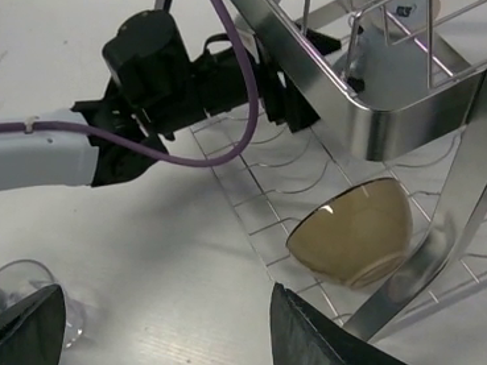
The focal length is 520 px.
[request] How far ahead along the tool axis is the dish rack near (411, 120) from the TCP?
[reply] Around 6.9 cm forward.
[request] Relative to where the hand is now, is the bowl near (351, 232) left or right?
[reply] I'd say right.
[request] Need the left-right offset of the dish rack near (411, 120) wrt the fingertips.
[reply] 8.6 cm right, roughly.
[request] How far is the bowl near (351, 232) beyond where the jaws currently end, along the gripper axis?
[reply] 18.6 cm in the pointing direction.
